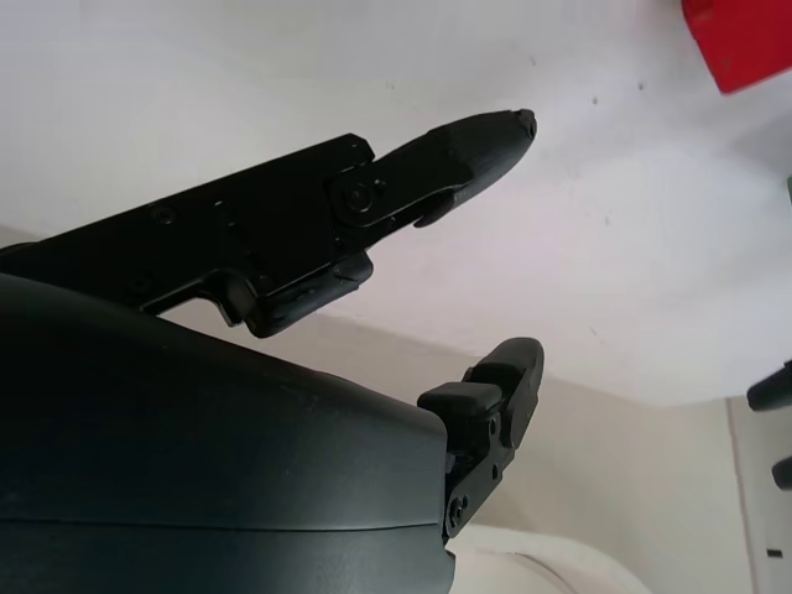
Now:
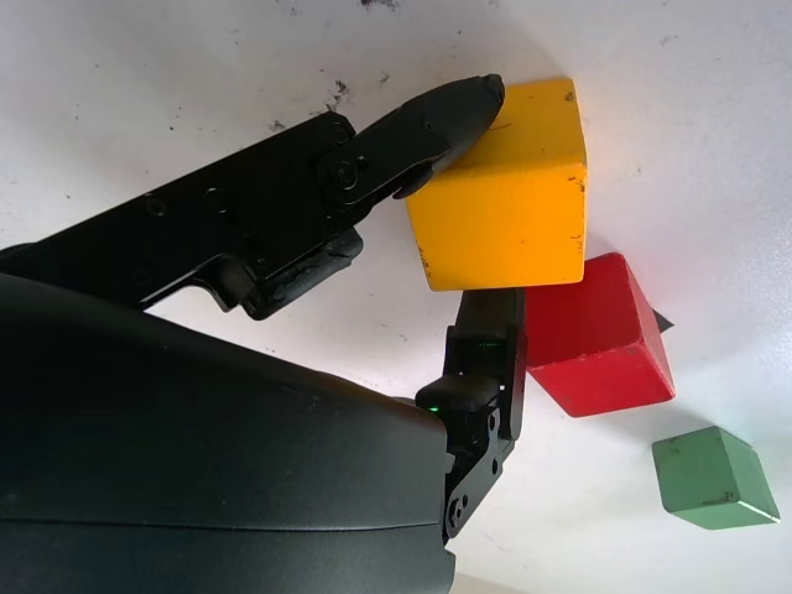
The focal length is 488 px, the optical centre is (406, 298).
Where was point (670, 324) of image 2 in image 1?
out of view
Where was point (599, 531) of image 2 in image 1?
[707, 303]
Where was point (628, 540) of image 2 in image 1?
[736, 312]
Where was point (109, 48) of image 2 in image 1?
out of view
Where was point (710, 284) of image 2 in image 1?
out of view
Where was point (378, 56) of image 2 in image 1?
out of view
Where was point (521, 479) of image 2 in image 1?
[635, 242]
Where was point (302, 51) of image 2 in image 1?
out of view
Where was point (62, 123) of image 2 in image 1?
out of view
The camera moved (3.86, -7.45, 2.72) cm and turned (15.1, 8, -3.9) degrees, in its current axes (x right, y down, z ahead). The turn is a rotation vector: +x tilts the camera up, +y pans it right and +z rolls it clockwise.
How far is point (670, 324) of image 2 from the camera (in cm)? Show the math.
Same point in image 1: out of view, so can't triangulate
Estimated depth ≈ 23.2 cm
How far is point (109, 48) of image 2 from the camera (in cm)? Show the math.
Same point in image 1: out of view, so can't triangulate
Estimated depth ≈ 16.0 cm
